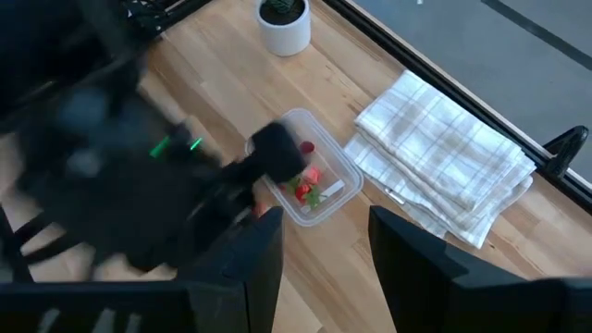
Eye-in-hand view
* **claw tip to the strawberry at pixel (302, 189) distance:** 14.2 inches
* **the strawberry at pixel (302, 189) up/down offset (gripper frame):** down by 5.5 inches
